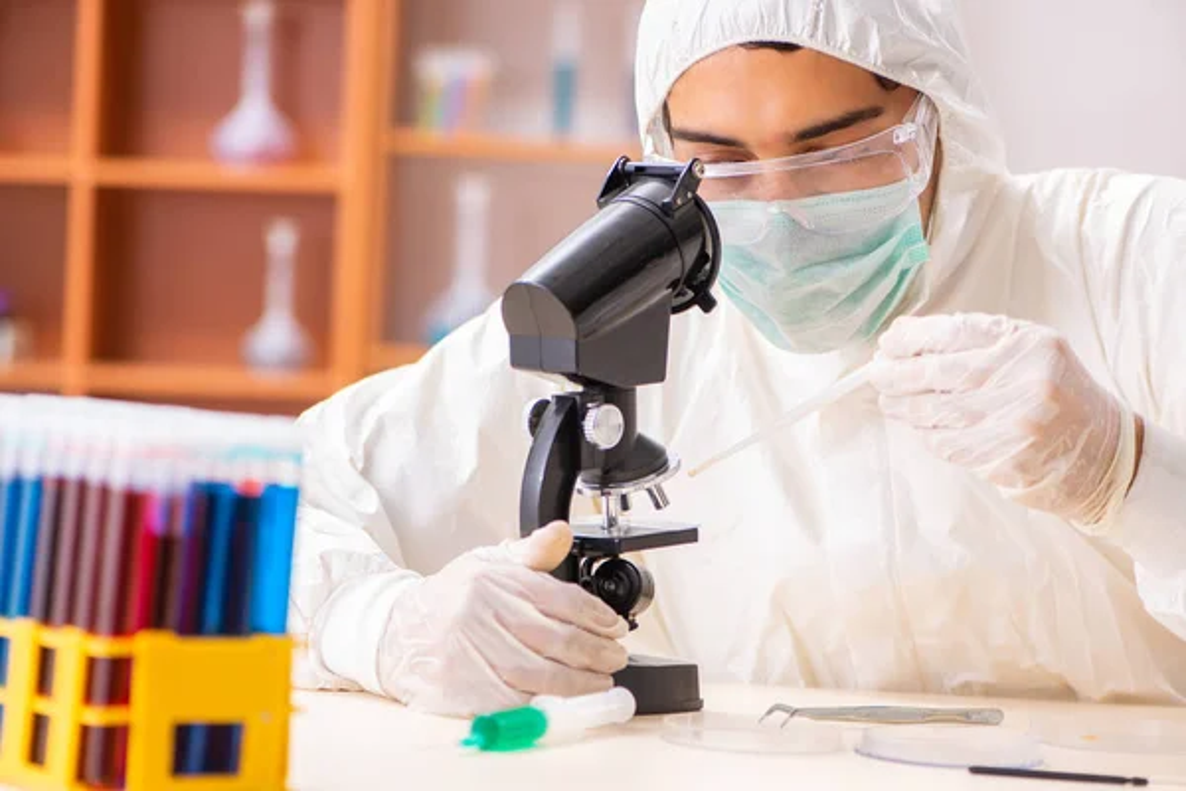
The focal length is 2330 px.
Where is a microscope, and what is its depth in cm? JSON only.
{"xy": [605, 370], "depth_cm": 116.9}
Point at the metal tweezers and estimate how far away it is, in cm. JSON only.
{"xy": [892, 714], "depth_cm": 121.7}
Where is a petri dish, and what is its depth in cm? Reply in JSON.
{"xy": [951, 746], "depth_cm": 113.6}
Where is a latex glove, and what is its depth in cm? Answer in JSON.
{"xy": [1011, 412], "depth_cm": 123.7}
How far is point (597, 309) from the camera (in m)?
1.150
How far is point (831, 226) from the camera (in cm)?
141.6
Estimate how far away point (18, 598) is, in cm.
98.8
